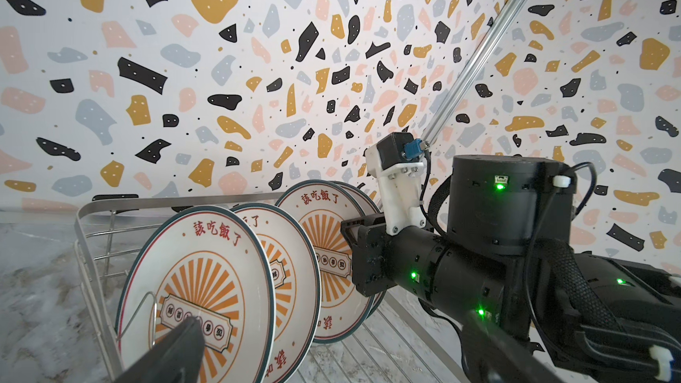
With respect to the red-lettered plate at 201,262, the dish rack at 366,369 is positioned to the right in the frame.
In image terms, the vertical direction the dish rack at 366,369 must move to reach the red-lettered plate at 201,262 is up.
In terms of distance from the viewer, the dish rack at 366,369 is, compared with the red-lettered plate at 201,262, farther.
